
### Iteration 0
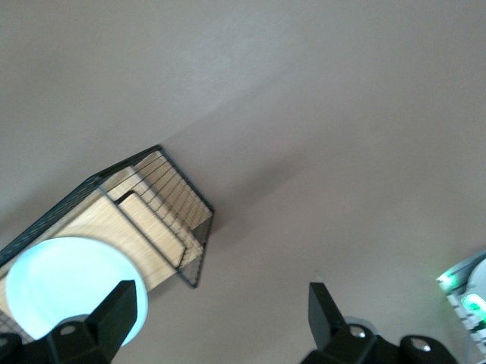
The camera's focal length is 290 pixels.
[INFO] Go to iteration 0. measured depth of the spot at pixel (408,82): 498mm.
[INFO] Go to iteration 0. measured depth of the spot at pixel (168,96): 496mm.

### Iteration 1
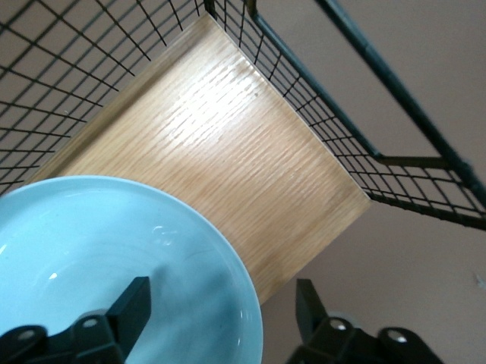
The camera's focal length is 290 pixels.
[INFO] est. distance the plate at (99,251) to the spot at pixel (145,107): 88mm.

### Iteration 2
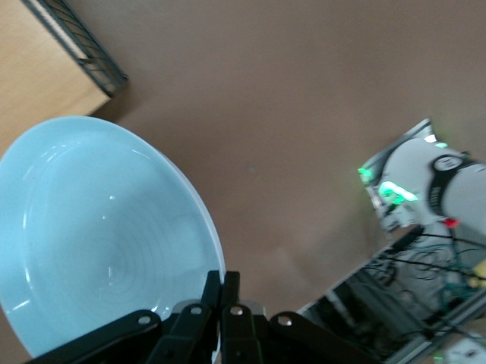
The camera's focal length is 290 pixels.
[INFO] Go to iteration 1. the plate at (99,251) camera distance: 170mm.
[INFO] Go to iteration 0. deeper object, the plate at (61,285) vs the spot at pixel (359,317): The spot at pixel (359,317).
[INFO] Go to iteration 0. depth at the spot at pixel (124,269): 398mm.
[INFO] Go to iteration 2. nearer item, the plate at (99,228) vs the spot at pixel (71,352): The spot at pixel (71,352).
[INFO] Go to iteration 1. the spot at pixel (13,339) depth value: 99mm.
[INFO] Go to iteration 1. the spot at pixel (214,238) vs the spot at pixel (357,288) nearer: The spot at pixel (214,238).
